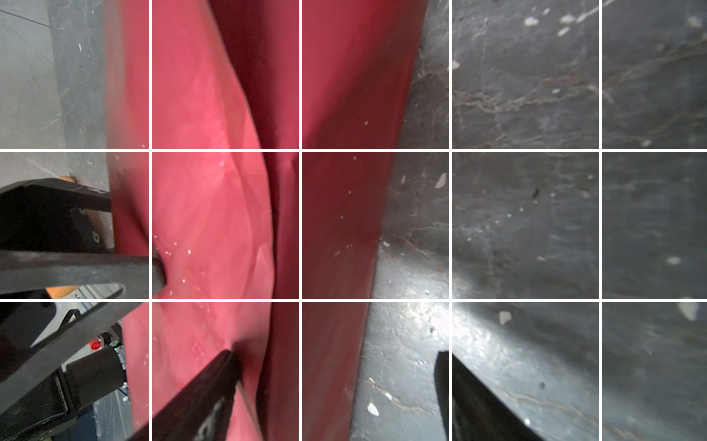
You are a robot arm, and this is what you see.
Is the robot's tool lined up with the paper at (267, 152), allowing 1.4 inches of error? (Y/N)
N
